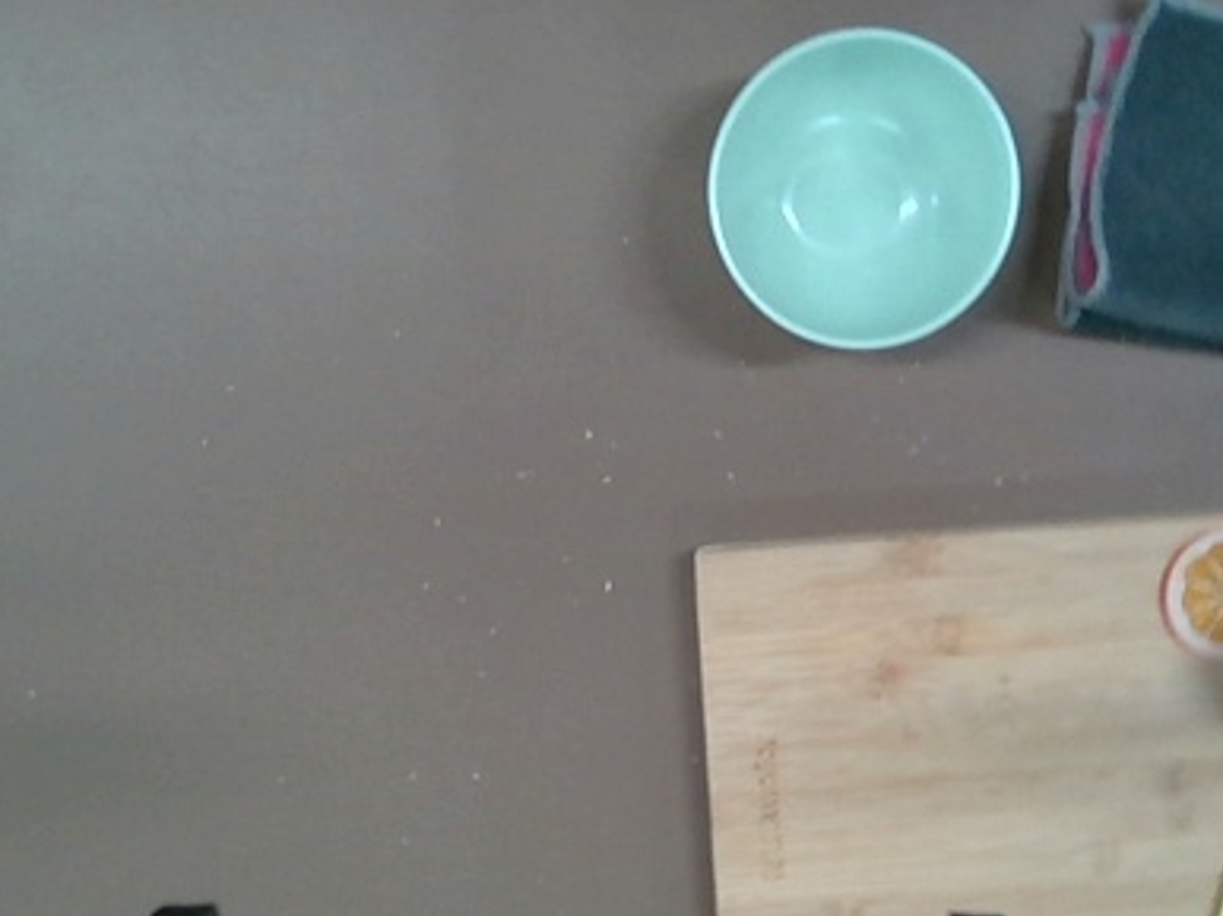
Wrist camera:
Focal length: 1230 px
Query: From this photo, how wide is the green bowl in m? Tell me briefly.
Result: Roughly 0.119 meters.
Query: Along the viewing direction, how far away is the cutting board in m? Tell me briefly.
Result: 0.551 meters or so.
